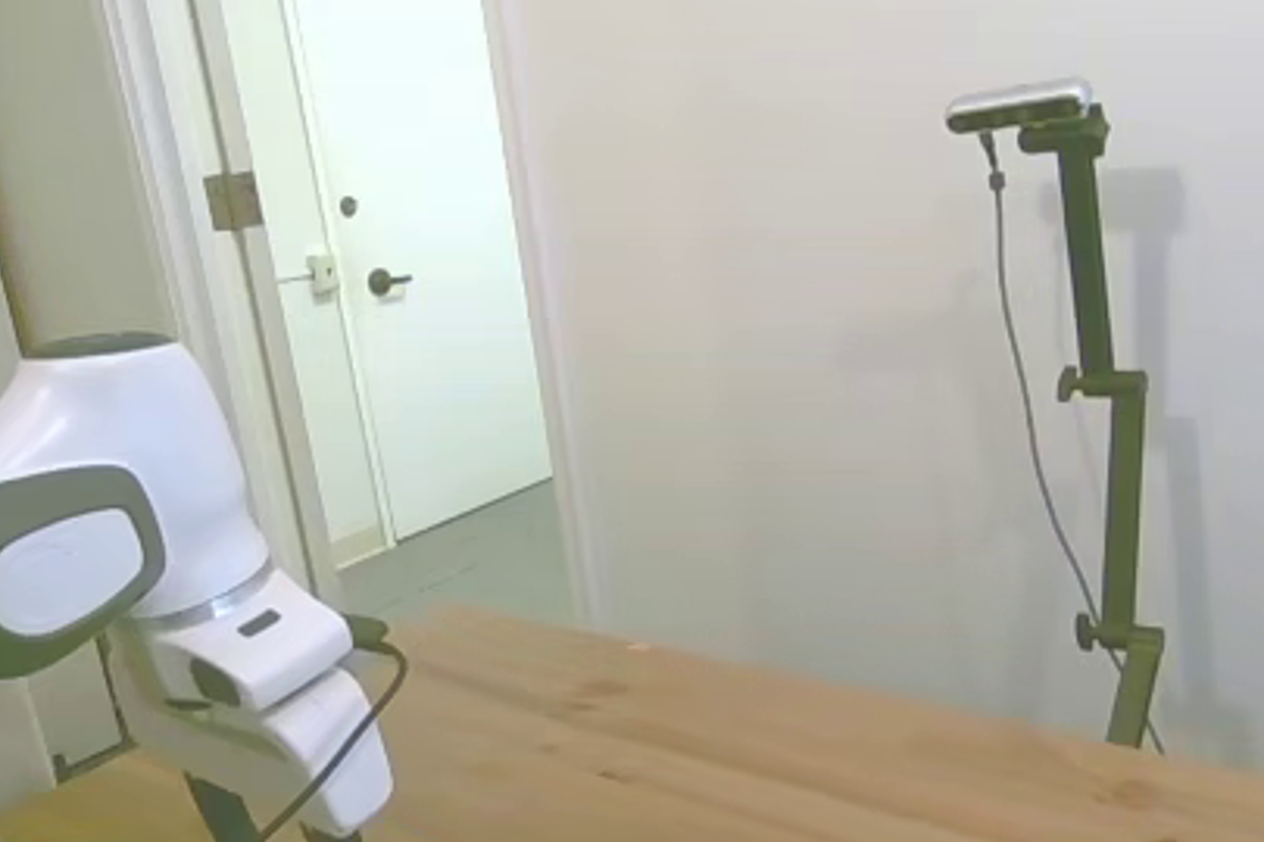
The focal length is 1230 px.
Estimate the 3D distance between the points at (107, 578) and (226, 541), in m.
0.075
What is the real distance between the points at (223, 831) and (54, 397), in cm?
29.4
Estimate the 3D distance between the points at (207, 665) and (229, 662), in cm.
1.3
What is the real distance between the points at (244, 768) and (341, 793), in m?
0.077
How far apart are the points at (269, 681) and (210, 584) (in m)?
0.060
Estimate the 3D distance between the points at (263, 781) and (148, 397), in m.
0.209
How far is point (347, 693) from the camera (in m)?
0.609
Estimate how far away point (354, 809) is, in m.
0.607
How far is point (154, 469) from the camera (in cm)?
57.6
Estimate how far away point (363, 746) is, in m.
0.611
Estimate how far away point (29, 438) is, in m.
0.542
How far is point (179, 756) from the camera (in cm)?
69.4
